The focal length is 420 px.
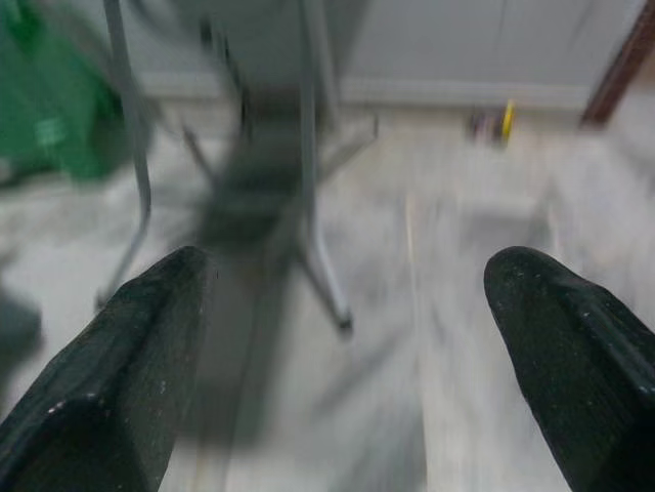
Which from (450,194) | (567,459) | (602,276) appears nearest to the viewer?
(567,459)

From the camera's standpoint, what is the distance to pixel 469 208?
1.027 meters

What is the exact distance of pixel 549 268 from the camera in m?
0.083

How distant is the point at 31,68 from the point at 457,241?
1059 millimetres

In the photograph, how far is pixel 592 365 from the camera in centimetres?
6.5

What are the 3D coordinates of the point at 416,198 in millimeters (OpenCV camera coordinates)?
(223, -105, 1057)

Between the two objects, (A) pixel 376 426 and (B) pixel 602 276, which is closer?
(A) pixel 376 426

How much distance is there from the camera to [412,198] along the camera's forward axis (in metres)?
1.058

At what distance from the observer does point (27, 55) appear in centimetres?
93.0

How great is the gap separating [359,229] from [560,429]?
3.077ft

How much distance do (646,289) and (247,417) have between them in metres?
0.864

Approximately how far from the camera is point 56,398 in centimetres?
5.4

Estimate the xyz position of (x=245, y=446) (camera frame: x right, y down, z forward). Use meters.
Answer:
(-0.152, 0.375, 0.745)

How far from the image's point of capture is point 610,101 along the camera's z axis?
108.6 cm

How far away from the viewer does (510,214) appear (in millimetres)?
1009

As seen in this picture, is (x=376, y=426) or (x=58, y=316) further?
(x=58, y=316)

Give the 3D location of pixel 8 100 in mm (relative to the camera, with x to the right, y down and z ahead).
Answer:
(-717, -309, 922)

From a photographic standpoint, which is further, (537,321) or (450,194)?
(450,194)

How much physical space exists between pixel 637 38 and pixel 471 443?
96.6cm

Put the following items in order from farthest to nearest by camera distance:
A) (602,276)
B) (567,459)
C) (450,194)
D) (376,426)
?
(450,194) → (602,276) → (376,426) → (567,459)

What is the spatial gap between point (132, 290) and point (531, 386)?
8.0 cm

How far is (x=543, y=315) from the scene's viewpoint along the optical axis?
78mm

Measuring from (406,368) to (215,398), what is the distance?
37.7 cm
